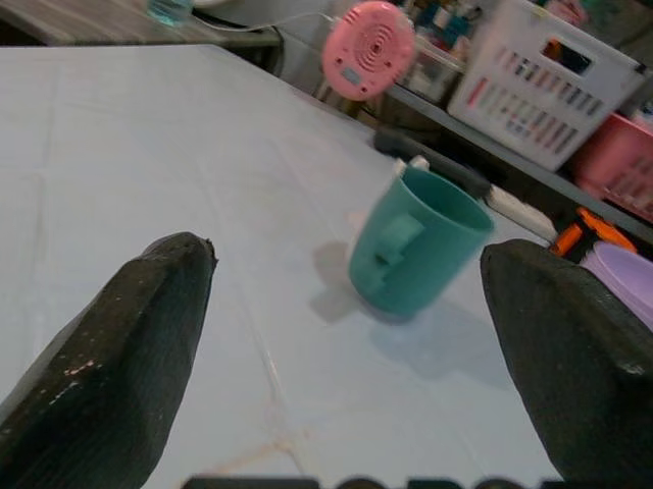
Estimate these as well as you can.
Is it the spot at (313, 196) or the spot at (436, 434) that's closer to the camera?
spot at (436, 434)
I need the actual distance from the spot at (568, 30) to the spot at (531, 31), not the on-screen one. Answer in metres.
0.050
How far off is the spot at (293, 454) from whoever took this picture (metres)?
0.198
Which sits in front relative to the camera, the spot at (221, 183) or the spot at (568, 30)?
spot at (221, 183)
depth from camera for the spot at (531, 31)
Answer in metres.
0.616
